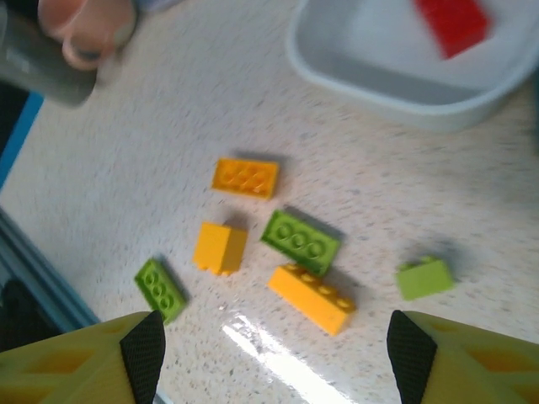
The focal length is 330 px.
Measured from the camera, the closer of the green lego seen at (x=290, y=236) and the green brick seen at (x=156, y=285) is the green lego.
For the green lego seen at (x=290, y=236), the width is 3.1 centimeters.
